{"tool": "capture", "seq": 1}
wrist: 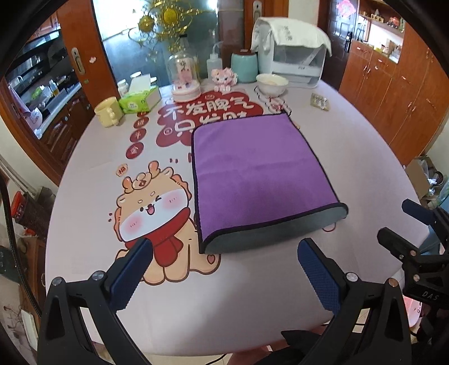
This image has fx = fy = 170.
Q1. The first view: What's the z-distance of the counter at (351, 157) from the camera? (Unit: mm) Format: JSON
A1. {"value_mm": 380}

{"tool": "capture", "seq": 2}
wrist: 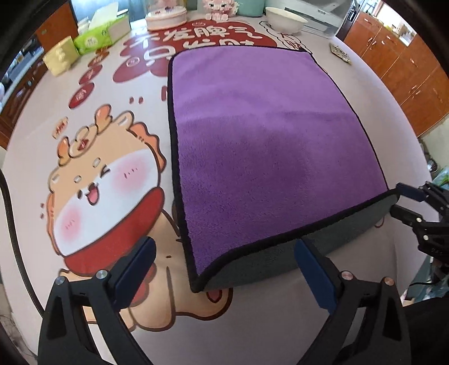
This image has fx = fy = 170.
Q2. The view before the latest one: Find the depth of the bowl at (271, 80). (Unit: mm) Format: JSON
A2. {"value_mm": 519}

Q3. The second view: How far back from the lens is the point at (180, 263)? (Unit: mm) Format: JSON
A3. {"value_mm": 137}

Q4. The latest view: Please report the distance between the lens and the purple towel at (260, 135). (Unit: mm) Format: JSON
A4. {"value_mm": 173}

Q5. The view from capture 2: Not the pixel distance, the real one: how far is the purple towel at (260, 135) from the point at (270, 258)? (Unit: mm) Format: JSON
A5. {"value_mm": 121}

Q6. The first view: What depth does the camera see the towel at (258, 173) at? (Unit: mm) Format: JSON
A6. {"value_mm": 354}

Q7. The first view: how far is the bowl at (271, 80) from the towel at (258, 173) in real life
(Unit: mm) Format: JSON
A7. {"value_mm": 411}

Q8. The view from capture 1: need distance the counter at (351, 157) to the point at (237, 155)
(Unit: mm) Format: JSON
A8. {"value_mm": 325}

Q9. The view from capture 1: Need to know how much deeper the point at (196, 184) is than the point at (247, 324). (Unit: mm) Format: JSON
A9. {"value_mm": 135}

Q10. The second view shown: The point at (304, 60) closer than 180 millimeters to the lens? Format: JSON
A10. {"value": false}

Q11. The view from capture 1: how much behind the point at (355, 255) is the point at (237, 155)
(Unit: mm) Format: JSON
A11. {"value_mm": 133}

